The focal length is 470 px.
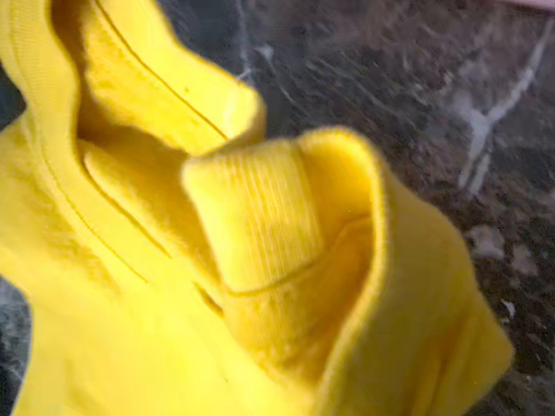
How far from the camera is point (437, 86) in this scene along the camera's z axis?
0.178m

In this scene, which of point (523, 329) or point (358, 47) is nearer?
point (523, 329)

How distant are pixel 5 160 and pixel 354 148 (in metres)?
0.129

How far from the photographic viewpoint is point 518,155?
15.7 cm

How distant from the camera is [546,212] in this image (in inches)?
5.91

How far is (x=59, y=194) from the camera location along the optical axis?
0.167 m

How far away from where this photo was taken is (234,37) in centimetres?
25.9

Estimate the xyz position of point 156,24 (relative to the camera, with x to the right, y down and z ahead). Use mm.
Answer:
(-35, -51, 145)

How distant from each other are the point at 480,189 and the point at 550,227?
1.07 inches

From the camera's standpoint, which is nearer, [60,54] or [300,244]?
[300,244]

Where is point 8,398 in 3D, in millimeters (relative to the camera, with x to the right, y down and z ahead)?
(-153, 102, 337)

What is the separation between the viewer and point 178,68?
14.6 centimetres

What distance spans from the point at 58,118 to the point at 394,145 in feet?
0.385

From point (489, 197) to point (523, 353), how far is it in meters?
0.050

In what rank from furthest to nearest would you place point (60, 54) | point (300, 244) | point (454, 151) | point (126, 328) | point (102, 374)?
point (102, 374), point (126, 328), point (454, 151), point (60, 54), point (300, 244)

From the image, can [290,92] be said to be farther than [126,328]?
Yes

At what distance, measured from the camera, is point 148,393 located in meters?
0.210

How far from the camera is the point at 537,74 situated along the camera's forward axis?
0.154m

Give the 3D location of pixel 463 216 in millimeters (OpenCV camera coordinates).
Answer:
(70, 3, 169)

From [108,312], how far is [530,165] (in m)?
0.159

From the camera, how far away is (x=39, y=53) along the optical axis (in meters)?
0.154

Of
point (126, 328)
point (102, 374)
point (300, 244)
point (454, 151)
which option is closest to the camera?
point (300, 244)

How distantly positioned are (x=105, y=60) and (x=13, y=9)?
28 millimetres
